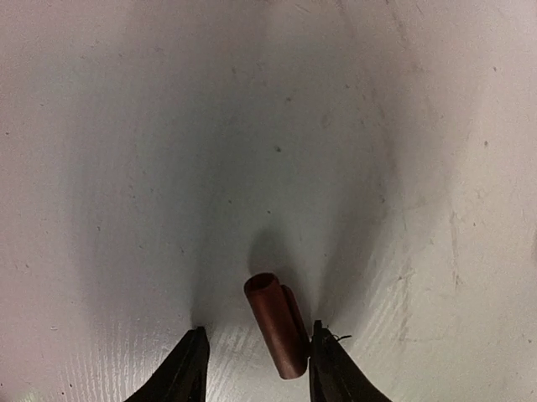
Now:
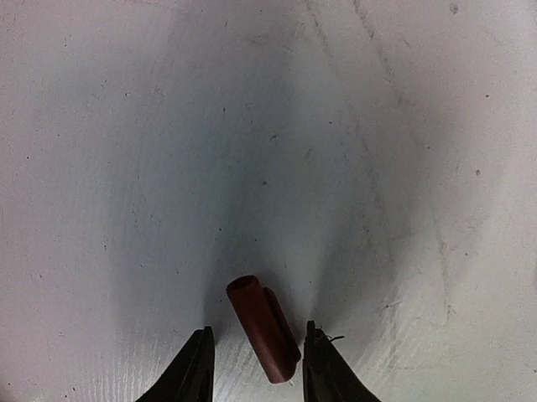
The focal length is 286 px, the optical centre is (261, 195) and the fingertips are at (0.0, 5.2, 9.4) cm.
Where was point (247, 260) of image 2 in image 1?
[259, 234]
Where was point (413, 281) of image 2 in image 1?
[425, 252]
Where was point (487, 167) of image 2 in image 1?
[495, 139]
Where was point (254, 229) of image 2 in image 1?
[267, 200]
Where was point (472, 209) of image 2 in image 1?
[481, 180]
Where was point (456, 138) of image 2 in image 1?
[467, 109]
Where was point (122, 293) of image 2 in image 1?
[120, 279]
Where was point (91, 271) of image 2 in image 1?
[84, 256]
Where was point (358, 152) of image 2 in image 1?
[375, 117]
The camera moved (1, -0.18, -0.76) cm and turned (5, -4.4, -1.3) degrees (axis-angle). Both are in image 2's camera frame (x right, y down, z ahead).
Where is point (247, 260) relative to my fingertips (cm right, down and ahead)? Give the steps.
Match in image 1: (259, 234)
Lens distortion: small
Corrected for the turn = (259, 234) rotated by (-5, 4.4, 1.3) degrees = (280, 260)
Disparity in x = 280 − 247 = 33 px
Pixels from centre = 280 − 261 = 19 px
Depth = (focal length × move right − pixels from centre × move ahead) ÷ disparity = (286 × 1 − 19 × (-0.76)) ÷ 33 = (286 − (-14.44)) ÷ 33 = 300.44 ÷ 33 = 9.1 cm
Right of the camera = (x − centre x) × depth ÷ focal length = (247 − 261) × 9.1 ÷ 286 = -0.4 cm
Down from the camera = (y − centre y) × depth ÷ focal length = (260 − 195) × 9.1 ÷ 286 = 2.1 cm
Offset = (right, down, depth) − fingertips = (-0.4, 2.1, 9.1) − (0.0, 5.2, 9.4) = (-0.4, -3.1, -0.3) cm
Would closing now pinch that exact spot? no
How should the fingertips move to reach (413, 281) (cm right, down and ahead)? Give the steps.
Match in image 1: (425, 252)
Lens distortion: noticeable, but triangulation still works here
Corrected for the turn = (425, 252) rotated by (-5, 4.4, 1.3) degrees = (458, 286)
Disparity in x = 458 − 413 = 45 px
Pixels from centre = 458 − 261 = 197 px
Depth = (focal length × move right − pixels from centre × move ahead) ÷ disparity = (286 × 1 − 197 × (-0.76)) ÷ 45 = (286 − (-149.72)) ÷ 45 = 435.72 ÷ 45 = 9.7 cm
Right of the camera ≈ 5.9 cm
Down from the camera ≈ 3.3 cm
Offset = (right, down, depth) − fingertips = (5.9, 3.3, 9.7) − (0.0, 5.2, 9.4) = (5.9, -1.9, 0.3) cm
Would closing now pinch that exact spot? no
